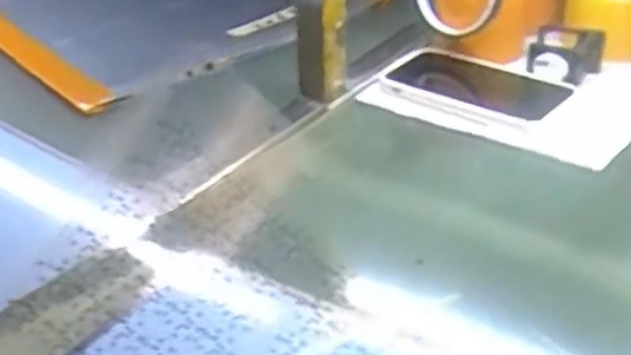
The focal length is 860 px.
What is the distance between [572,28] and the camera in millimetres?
767

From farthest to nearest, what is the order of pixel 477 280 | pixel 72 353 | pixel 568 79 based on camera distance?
pixel 568 79, pixel 477 280, pixel 72 353

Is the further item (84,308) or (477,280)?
(477,280)

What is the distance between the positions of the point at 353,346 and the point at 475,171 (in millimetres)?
291

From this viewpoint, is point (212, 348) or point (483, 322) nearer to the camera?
point (212, 348)

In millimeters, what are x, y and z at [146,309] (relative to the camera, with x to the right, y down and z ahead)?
(-79, 62, 398)

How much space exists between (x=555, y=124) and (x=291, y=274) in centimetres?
35.7

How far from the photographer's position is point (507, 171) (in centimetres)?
67.6

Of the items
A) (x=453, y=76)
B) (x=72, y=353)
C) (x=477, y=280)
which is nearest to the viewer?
(x=72, y=353)

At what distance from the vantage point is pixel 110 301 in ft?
1.289

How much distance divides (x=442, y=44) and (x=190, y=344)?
1.601 ft

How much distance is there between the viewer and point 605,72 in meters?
0.758

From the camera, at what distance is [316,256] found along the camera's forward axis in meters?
0.427

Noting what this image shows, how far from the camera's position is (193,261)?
408mm

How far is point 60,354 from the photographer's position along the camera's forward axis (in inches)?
15.15

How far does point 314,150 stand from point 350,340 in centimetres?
28.8

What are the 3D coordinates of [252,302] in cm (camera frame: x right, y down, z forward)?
(-3.1, 6.0, 41.4)

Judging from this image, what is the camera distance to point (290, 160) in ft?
2.229

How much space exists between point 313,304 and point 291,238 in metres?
0.035

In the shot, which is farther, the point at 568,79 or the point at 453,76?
the point at 453,76

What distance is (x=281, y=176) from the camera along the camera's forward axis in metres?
0.666

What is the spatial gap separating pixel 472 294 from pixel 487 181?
0.291ft

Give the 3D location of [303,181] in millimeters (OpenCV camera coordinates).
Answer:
(-10, 3, 670)
